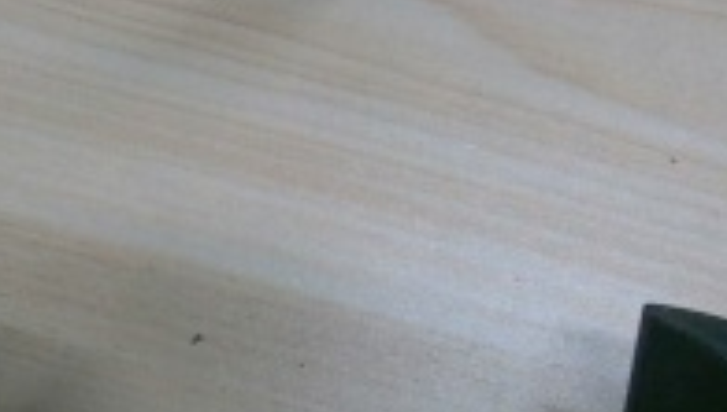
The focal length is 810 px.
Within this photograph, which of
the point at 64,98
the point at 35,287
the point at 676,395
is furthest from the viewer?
the point at 64,98

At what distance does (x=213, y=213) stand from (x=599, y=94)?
67 millimetres

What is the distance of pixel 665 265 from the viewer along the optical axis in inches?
4.93

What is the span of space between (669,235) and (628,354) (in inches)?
0.86

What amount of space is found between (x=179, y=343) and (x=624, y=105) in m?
0.083

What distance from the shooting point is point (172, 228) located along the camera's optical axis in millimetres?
117

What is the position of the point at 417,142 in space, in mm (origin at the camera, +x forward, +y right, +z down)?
(132, 8, -10)

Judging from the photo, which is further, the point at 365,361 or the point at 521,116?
the point at 521,116

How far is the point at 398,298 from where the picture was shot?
4.55 inches

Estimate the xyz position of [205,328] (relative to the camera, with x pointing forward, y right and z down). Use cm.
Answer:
(10.9, -2.2, 1.7)

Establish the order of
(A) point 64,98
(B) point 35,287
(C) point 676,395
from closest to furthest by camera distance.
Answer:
(C) point 676,395, (B) point 35,287, (A) point 64,98

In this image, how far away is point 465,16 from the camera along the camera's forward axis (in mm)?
150

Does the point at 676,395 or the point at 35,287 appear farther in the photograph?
the point at 35,287

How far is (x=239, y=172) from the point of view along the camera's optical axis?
124 millimetres

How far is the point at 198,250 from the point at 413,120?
0.138 ft

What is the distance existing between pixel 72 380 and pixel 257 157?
4.5 cm

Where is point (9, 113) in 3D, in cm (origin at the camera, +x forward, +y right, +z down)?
(12.5, -5.7, -1.5)

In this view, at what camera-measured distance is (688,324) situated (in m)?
0.086

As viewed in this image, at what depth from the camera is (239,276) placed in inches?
4.49

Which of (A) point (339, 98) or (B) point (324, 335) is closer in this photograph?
(B) point (324, 335)

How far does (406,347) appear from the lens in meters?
0.112

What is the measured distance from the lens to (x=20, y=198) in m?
0.116
